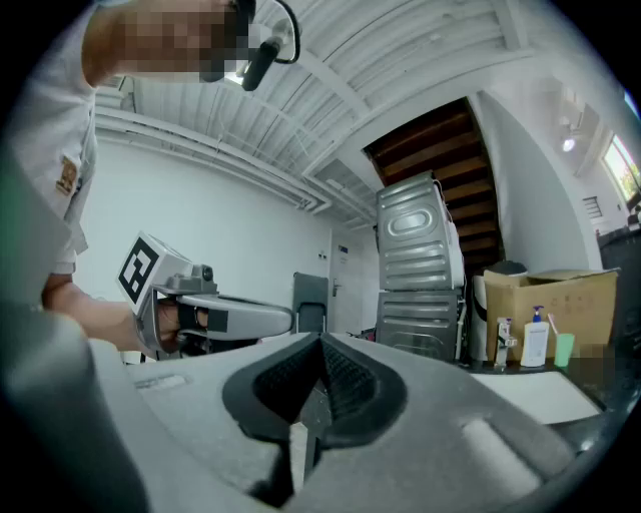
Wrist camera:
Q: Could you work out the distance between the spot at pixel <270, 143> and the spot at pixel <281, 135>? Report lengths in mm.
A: 209 mm or so.
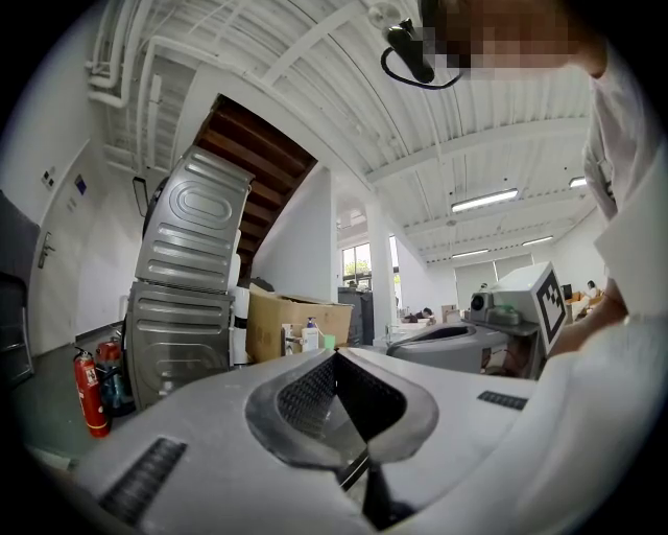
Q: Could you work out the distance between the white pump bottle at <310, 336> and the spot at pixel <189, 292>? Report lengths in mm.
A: 647 mm or so.
